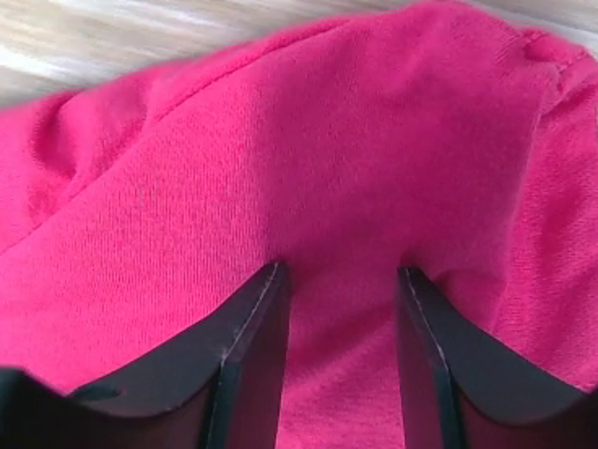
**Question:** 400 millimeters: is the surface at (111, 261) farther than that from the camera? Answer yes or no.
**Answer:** no

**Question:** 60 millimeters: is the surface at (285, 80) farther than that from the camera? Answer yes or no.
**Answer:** yes

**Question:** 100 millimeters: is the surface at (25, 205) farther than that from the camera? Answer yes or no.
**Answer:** yes

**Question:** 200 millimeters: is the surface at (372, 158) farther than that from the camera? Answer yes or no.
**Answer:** no

